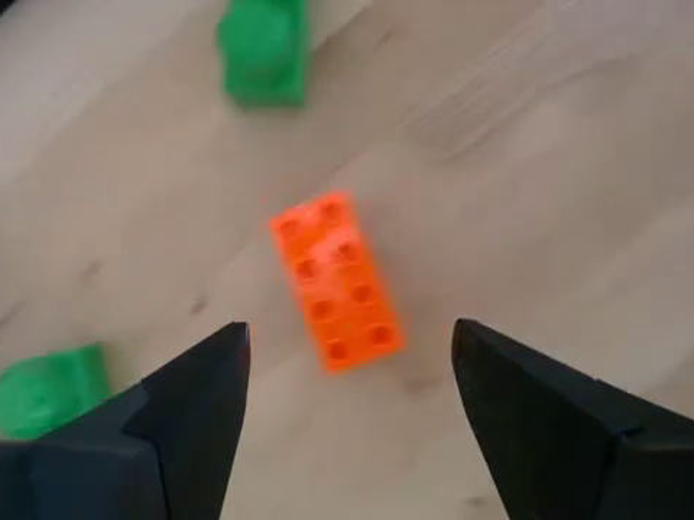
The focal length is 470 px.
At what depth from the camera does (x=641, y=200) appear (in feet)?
0.621

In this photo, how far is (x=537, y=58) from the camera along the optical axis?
0.631ft

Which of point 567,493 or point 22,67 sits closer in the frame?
point 567,493

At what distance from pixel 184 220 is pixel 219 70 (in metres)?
0.066

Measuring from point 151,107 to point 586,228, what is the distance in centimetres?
18.6

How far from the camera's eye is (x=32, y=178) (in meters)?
0.197

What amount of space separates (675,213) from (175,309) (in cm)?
20.2

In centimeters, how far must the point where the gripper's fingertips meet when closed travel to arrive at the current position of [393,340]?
6.3

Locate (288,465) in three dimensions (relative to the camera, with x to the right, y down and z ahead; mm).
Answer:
(-24, 85, 190)

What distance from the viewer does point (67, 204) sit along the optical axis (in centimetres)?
19.6

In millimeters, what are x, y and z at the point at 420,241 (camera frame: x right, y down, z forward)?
(29, -7, 191)

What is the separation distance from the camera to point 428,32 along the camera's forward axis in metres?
0.194

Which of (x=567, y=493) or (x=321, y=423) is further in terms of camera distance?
(x=321, y=423)

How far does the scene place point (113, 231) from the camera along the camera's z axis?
0.195 m

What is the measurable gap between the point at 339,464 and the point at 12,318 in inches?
6.19

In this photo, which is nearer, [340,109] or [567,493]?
[567,493]

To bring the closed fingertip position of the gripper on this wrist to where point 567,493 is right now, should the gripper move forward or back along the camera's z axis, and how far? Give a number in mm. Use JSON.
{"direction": "back", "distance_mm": 41}

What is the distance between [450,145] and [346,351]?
92 millimetres

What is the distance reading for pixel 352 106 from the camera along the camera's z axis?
7.63 inches

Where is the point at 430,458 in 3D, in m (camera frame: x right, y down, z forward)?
(0.033, 0.079, 0.189)

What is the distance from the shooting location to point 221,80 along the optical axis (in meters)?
0.195

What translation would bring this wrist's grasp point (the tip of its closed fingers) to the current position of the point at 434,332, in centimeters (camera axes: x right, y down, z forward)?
(3.4, 0.9, 8.0)

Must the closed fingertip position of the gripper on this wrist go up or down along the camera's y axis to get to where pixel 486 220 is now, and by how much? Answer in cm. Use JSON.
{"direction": "up", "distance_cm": 3.6}

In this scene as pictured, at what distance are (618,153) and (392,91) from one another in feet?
0.298

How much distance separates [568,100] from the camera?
191 millimetres
